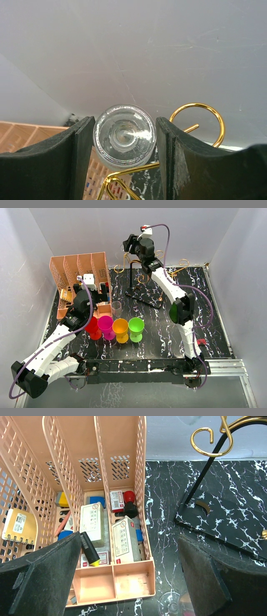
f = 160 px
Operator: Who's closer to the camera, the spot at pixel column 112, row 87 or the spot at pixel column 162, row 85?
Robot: The spot at pixel column 162, row 85.
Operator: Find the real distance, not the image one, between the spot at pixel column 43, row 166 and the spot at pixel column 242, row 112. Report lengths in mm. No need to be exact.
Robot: 382 mm.
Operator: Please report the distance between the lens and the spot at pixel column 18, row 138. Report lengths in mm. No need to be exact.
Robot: 342 mm.
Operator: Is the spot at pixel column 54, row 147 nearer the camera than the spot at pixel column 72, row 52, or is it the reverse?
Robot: The spot at pixel column 54, row 147.
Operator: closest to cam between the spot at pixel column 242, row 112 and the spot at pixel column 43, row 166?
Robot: The spot at pixel column 43, row 166.
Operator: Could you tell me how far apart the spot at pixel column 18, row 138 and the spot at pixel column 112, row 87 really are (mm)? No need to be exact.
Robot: 245 mm.
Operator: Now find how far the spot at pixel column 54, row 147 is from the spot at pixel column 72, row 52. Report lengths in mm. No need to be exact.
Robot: 372 mm.
